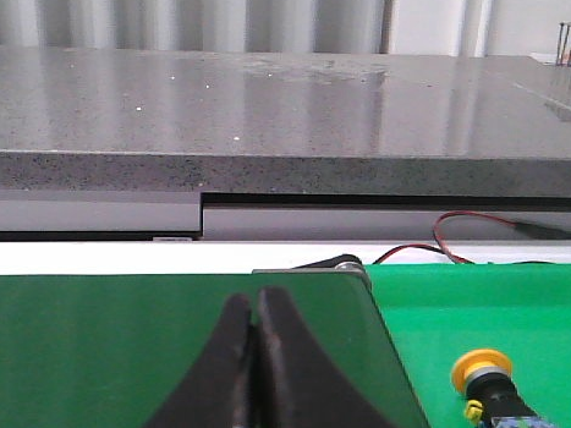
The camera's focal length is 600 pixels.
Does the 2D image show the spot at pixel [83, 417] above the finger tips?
nope

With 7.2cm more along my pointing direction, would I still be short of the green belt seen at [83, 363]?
yep

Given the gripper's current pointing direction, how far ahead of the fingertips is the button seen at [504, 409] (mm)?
178mm

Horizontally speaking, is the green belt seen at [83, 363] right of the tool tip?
nope

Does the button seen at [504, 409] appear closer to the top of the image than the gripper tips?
nope

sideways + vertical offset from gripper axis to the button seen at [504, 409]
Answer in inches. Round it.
6in right; 7in down

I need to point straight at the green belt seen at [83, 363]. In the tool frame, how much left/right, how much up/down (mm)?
90mm left; 133mm down

